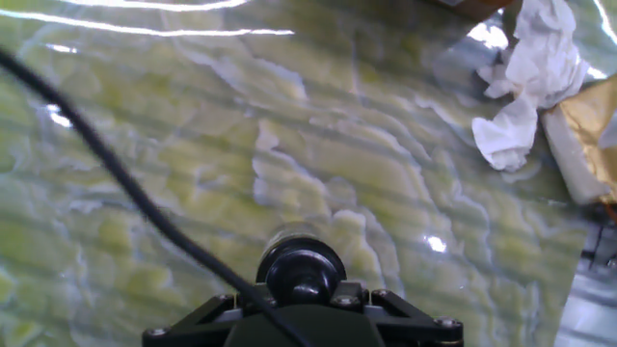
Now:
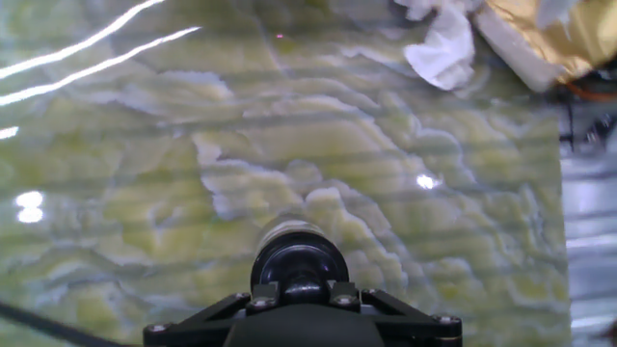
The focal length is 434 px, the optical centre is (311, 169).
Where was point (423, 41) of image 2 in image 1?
[492, 119]
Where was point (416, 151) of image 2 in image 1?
[448, 212]
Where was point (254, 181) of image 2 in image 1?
[296, 180]
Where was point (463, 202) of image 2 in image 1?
[472, 276]
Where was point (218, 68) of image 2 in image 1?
[304, 73]
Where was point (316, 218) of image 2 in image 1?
[336, 235]
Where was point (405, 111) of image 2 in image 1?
[452, 173]
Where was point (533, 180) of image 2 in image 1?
[543, 281]
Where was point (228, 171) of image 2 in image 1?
[277, 162]
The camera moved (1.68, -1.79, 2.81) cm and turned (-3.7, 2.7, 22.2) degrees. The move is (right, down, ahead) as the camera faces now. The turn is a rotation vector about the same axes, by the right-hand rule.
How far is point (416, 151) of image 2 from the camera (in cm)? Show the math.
In image 1: (448, 212)
Lens distortion: small
Corrected for the turn = (448, 212) rotated by (3.7, -2.7, -22.2) degrees = (427, 134)
Parallax in y = 134 - 151 = -17 px
Pixels from centre = 134 - 169 = -35 px
Depth = (focal length * move down - pixels from centre * move ahead) / parallax = (434 * (-1.79) - (-35) * 2.81) / (-17) = (-776.86 - (-98.35)) / (-17) = -678.51 / (-17) = 39.9 cm
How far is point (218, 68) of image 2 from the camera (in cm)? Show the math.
In image 1: (304, 73)
Lens distortion: small
Corrected for the turn = (304, 73) rotated by (3.7, -2.7, -22.2) degrees = (242, 57)
Parallax in x = 242 - 218 = 24 px
Pixels from centre = 242 - 311 = -69 px
Depth = (focal length * move right - pixels from centre * move ahead) / parallax = (434 * 1.68 - (-69) * 2.81) / 24 = (729.12 - (-193.89)) / 24 = 923.01 / 24 = 38.5 cm
